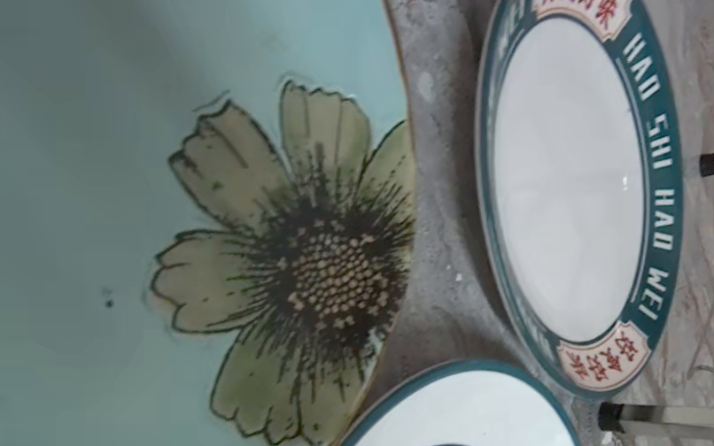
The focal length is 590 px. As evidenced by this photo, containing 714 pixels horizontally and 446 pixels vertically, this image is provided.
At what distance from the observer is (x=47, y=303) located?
0.473ft

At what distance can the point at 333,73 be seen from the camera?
0.634ft

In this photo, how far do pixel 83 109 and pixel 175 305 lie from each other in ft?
0.154

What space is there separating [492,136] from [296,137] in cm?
8.7

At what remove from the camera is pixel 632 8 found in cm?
31.5

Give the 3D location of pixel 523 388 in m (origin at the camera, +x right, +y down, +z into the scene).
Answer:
(0.066, 0.062, 0.225)

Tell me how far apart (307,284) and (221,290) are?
1.01 inches

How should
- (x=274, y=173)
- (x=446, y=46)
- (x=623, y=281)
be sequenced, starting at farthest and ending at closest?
(x=623, y=281) → (x=446, y=46) → (x=274, y=173)

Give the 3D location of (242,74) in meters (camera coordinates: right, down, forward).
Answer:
(-0.031, -0.037, 0.183)

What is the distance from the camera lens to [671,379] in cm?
37.3

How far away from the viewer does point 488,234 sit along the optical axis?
0.719 ft

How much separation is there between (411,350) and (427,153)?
0.071m

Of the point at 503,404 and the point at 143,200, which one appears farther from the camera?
the point at 503,404

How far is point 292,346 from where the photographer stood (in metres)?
0.174

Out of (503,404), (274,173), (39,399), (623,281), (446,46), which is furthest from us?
(623,281)

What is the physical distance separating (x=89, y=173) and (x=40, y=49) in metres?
0.026

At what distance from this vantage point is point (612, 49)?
0.319 metres

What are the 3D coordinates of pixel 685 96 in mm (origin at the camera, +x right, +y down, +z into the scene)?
(232, -82, 414)

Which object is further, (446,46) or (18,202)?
(446,46)

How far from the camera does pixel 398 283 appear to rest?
187 mm

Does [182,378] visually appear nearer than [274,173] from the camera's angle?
Yes

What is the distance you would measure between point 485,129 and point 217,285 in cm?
11.1

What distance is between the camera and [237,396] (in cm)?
16.2
